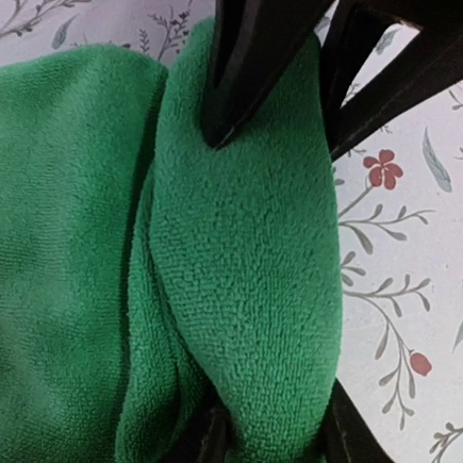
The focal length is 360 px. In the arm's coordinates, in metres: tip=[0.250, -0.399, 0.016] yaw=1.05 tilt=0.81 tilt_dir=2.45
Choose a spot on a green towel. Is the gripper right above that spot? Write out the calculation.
Green towel: pixel (130, 266)
Where the gripper would land: (276, 391)
Offset right in the picture ~ -0.043 m
Offset up in the picture ~ 0.034 m
Picture right, in the arm's axes = (cos(yaw), sin(yaw)) = (cos(1.05), sin(1.05)) = (0.498, 0.867)
Picture up, in the arm's axes = (-sin(yaw), cos(yaw)) = (-0.867, 0.498)
Move = offset right * picture right + offset up * picture up = -0.043 * (0.498, 0.867) + 0.034 * (-0.867, 0.498) = (-0.051, -0.020) m
Goal = tip + move = (0.250, -0.399) + (-0.051, -0.020) = (0.199, -0.419) m
Distance to move = sqrt((-0.051)**2 + (-0.020)**2) = 0.055 m
Lined up (within 0.02 m)? 0.055 >= 0.02, so no
